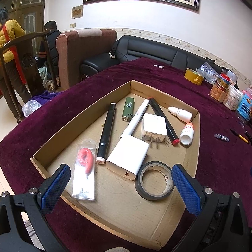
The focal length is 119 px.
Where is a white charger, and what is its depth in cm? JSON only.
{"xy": [154, 128], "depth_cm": 20.6}
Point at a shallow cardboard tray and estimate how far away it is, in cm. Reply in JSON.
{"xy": [80, 118], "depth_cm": 20.0}
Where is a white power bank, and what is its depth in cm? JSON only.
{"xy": [127, 157], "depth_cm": 15.9}
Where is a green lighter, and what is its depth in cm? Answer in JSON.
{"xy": [128, 109], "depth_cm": 25.1}
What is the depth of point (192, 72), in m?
0.483
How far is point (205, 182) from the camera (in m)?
0.165
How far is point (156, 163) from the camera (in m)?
0.165
